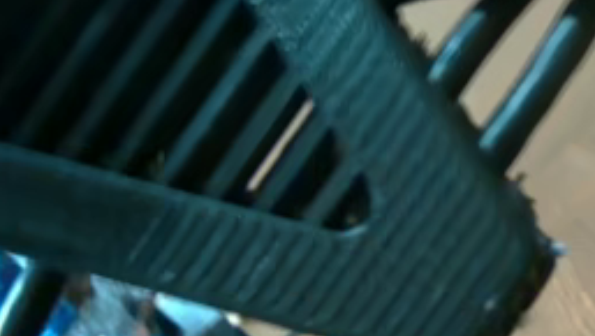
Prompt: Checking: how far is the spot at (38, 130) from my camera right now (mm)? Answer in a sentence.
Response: The spot at (38, 130) appears at a camera distance of 81 millimetres.

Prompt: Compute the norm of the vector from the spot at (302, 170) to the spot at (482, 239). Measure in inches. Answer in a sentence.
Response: The spot at (302, 170) and the spot at (482, 239) sit about 0.7 inches from each other.

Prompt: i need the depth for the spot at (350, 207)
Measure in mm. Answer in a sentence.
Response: From where the picture was taken, the spot at (350, 207) is about 71 millimetres away.

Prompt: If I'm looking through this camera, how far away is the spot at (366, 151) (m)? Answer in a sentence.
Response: From where the picture was taken, the spot at (366, 151) is about 0.068 metres away.

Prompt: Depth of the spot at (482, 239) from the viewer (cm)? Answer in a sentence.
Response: Looking through the camera, the spot at (482, 239) is about 6.4 centimetres away.

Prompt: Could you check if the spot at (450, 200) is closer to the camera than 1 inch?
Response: No

